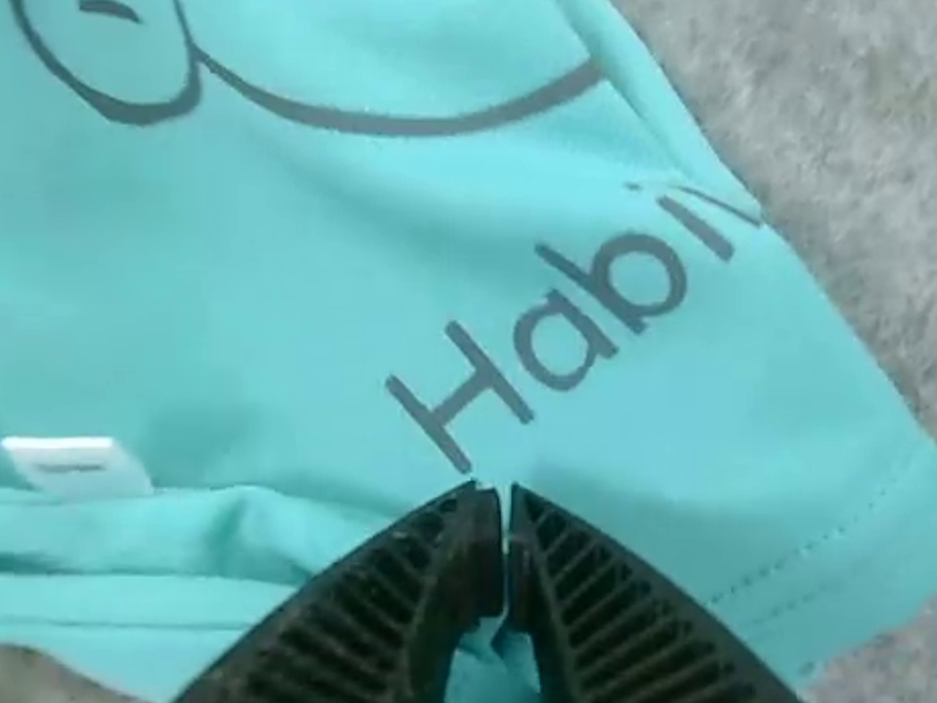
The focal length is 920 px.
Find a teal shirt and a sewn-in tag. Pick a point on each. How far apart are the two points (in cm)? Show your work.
Teal shirt: at (326, 206), depth ~ 14.7 cm
Sewn-in tag: at (72, 469), depth ~ 15.3 cm
Gap across the image ~ 6.0 cm
Depth gap = 15.3 - 14.7 = 0.6 cm
Total distance = sqrt(gap across the image**2 + depth gap**2) = sqrt(6.0**2 + 0.6**2) = 6.0 cm
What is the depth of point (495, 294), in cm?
14.8
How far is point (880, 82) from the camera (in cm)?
15.5
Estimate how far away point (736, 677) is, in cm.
9.4
